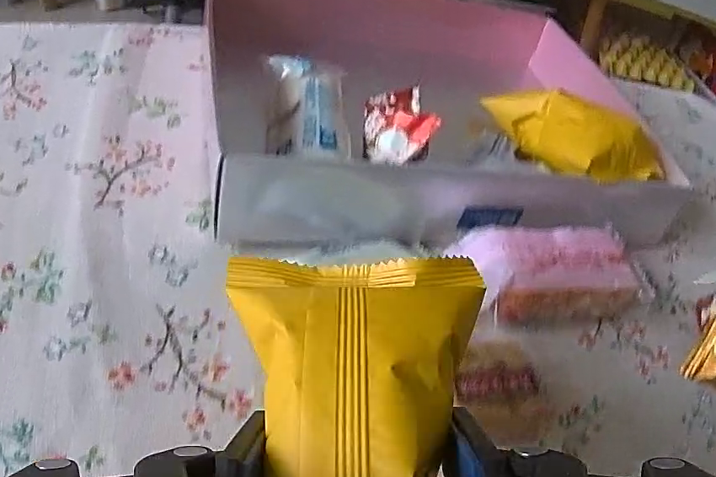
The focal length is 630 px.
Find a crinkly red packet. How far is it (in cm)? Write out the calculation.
Pixel: (397, 133)
Endpoints: (364, 135), (439, 118)
Size in pixels = √((439 - 364)² + (135 - 118)²) = 77 px
True size ≈ 3.8 cm
Depth = focal length × true size / size in pixels = 630 × 3.8 / 77 = 31.1 cm
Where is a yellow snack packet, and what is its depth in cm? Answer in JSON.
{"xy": [561, 130], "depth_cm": 31.5}
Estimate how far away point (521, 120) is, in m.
0.347
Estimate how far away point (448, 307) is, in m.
0.138
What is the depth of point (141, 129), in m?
0.308
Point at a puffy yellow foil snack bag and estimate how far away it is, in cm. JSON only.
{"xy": [360, 351], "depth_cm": 13.0}
